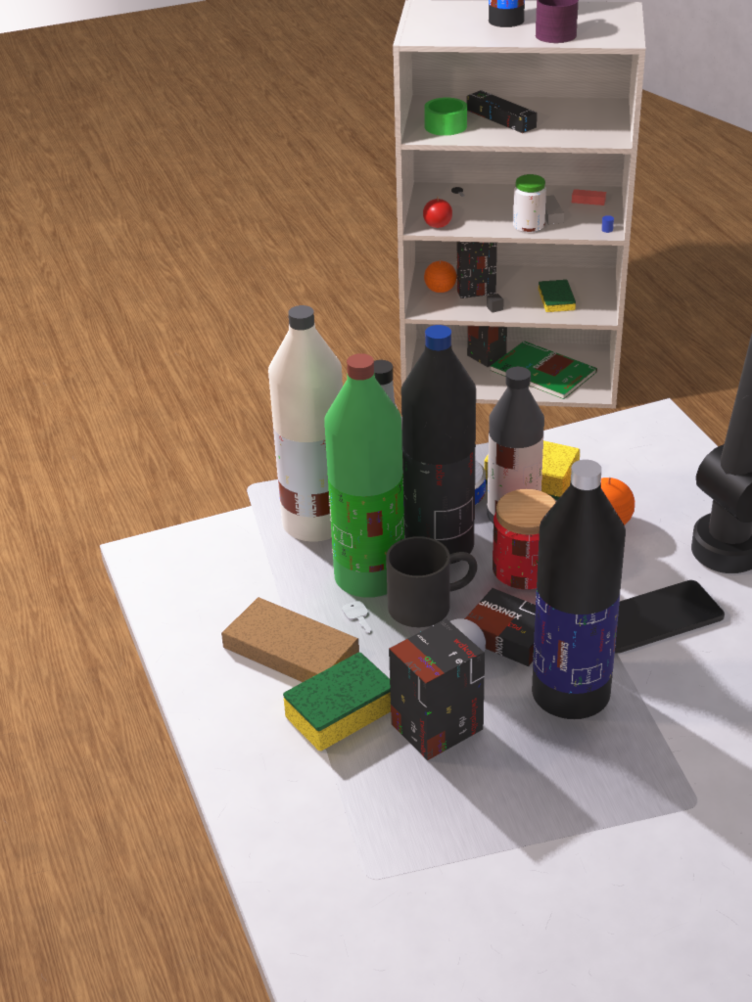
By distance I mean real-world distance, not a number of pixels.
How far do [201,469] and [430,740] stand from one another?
1914 millimetres

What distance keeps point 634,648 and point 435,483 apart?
0.991ft

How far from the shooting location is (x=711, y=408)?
11.576 ft

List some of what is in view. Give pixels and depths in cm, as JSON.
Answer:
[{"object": "bottle", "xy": [440, 446], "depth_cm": 173.0}]

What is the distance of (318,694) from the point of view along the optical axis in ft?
5.306

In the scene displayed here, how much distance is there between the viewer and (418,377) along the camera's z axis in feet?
5.587

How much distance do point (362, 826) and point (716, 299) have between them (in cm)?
271.8

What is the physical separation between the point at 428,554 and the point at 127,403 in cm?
198.9

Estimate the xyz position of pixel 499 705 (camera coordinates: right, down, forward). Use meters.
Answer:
(0.138, 0.227, 1.648)

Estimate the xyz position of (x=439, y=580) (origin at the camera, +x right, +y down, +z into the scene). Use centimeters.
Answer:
(7.3, 9.3, 171.9)

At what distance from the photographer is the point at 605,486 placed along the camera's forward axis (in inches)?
73.00

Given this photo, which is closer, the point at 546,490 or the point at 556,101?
the point at 546,490

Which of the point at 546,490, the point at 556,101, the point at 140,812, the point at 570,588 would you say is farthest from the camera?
the point at 556,101

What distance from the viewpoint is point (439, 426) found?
1712 mm

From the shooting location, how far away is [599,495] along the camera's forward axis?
1.480 metres

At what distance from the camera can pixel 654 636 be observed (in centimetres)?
171.6

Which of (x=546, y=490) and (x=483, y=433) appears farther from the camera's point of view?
(x=483, y=433)

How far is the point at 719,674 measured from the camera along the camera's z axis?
5.497ft
